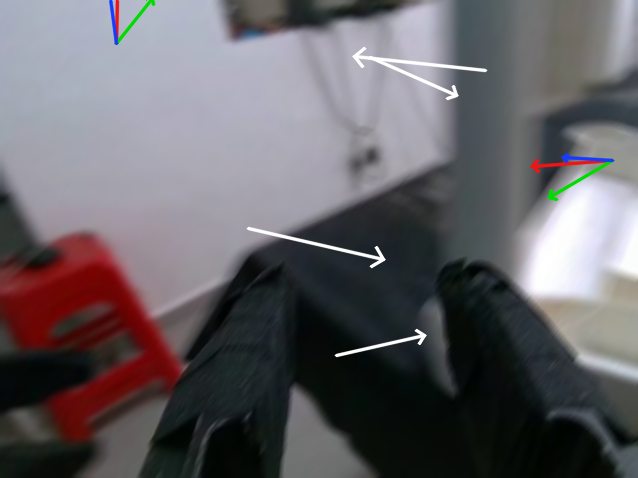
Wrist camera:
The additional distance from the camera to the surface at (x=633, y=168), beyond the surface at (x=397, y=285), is 70 millimetres.
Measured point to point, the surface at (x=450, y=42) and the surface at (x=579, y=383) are 177 millimetres apart.
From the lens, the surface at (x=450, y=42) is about 200 millimetres away.
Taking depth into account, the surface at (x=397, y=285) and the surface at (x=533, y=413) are 298 millimetres apart.
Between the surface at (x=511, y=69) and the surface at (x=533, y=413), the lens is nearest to the surface at (x=533, y=413).
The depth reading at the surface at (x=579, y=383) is 63 millimetres.
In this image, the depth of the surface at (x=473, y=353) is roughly 80 millimetres.
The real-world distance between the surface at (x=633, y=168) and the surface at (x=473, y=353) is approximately 452 millimetres.
